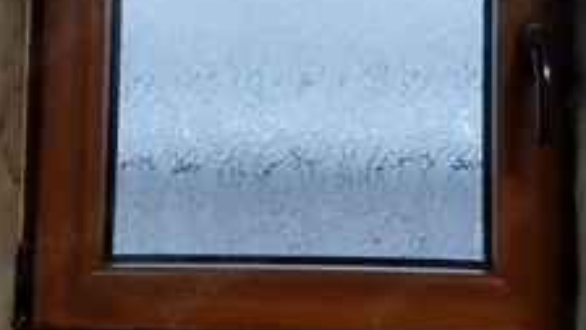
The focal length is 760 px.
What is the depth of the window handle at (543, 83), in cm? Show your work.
Edge pixels: (528, 24), (549, 144)
True size ~ 14.2 cm
Apparent size = sqrt((549 - 528)**2 + (144 - 24)**2) = 122 px
Depth = focal length * true size / apparent size = 760 * 14.2 / 122 = 88.5 cm
